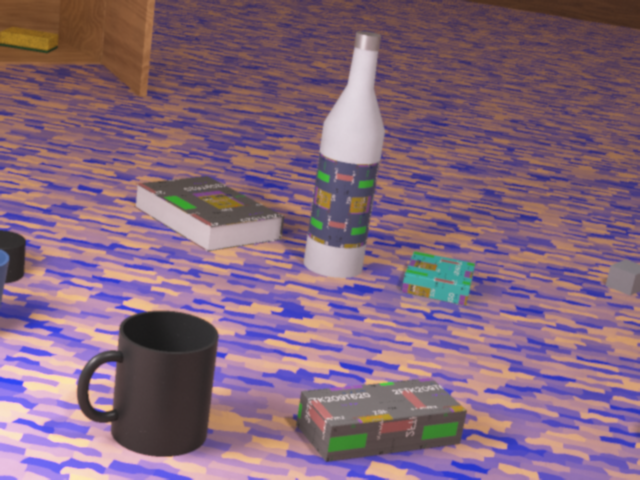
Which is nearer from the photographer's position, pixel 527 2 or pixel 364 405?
pixel 364 405

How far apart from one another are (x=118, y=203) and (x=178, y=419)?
2.138 feet

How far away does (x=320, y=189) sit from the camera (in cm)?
136.1

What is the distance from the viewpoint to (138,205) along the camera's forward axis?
152.0 cm

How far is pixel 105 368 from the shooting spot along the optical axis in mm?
1075

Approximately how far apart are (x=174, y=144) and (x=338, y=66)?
929mm

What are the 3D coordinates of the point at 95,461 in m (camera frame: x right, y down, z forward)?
(-0.188, 0.185, 0.920)

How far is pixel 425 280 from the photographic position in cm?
135.6

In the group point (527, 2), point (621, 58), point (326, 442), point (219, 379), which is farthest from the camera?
point (527, 2)

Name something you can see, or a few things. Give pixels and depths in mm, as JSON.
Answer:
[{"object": "mug", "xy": [157, 383], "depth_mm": 916}]

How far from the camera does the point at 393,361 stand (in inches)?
46.45

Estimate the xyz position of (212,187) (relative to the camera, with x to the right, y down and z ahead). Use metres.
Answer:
(-0.151, -0.074, 1.545)

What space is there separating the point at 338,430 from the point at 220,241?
0.51 meters

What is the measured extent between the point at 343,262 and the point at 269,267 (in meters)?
0.09

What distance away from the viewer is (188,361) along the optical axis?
91.5 cm

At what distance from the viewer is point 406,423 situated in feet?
3.26

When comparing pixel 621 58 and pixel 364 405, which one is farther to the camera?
pixel 621 58

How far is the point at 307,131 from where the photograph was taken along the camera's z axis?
2.05m
